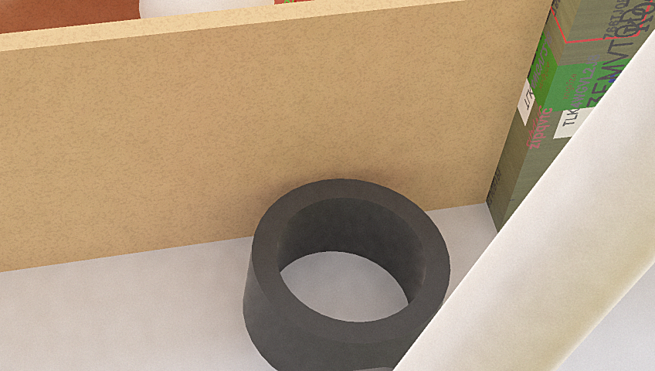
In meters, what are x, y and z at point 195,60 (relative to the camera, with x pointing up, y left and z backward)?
(0.058, 0.061, -0.797)

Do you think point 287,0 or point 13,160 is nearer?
point 13,160

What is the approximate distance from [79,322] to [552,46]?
0.902 feet

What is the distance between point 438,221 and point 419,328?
0.112 metres

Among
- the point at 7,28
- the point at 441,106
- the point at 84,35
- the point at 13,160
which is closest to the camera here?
the point at 84,35

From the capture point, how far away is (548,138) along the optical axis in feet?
2.900

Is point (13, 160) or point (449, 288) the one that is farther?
point (449, 288)

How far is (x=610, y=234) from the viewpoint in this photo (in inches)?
19.59

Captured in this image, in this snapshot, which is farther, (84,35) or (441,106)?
(441,106)

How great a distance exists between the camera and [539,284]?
20.65 inches

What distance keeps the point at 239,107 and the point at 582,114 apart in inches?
6.95

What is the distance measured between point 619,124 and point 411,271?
0.426 metres

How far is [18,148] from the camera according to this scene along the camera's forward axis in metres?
0.813

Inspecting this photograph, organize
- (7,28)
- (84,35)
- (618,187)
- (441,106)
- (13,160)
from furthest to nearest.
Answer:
(7,28) > (441,106) > (13,160) > (84,35) > (618,187)

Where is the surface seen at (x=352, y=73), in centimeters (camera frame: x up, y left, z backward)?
(5.4, -1.2, -83.5)

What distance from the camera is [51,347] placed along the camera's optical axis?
866mm

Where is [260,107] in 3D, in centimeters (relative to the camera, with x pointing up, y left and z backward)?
(3.8, 3.2, -83.8)

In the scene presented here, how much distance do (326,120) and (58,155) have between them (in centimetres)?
13.4

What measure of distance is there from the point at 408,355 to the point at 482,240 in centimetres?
34.7

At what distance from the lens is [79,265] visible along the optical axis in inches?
35.37

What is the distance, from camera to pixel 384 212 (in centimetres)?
89.0

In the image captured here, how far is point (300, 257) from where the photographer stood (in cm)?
91.9

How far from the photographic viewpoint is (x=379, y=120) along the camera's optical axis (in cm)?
87.1
